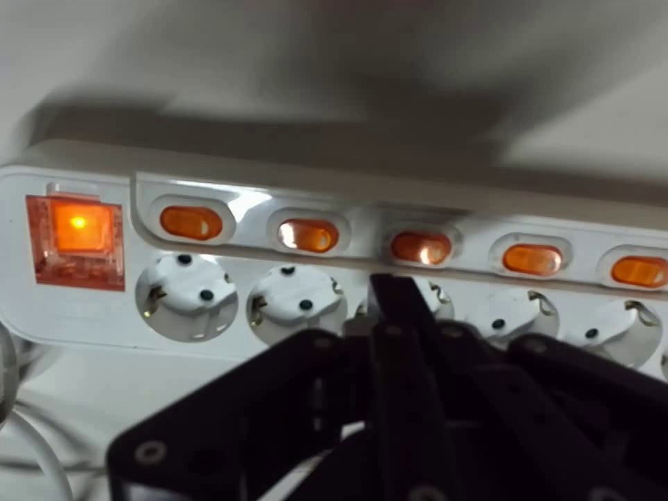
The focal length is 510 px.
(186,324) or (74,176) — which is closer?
(74,176)

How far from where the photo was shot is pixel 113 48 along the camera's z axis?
0.622ft

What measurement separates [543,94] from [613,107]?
0.03 meters

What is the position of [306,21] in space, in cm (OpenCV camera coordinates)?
(-1.1, -8.6, 19.1)

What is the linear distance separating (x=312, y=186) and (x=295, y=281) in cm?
3.9

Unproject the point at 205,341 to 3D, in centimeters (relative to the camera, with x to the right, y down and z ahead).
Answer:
(-5.2, 3.7, 20.5)

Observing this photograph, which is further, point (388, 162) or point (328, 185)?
point (388, 162)

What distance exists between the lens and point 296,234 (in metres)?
0.19

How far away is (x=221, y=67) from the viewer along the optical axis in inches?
7.71

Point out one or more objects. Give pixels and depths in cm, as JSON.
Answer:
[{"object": "round sockets", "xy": [188, 300], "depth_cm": 21.3}, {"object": "white adapter", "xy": [335, 188], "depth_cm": 19.1}, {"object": "lit main switch", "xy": [78, 229], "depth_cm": 18.0}]

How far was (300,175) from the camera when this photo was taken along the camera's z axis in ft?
0.66

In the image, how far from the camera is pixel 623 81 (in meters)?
0.21

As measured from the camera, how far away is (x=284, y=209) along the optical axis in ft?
0.60

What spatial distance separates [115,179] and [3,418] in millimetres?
145

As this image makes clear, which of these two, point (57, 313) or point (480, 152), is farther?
point (480, 152)

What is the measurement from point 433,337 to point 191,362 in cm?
16.3

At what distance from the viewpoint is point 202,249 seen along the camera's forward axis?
18.7 cm

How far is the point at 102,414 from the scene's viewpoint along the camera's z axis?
266 mm
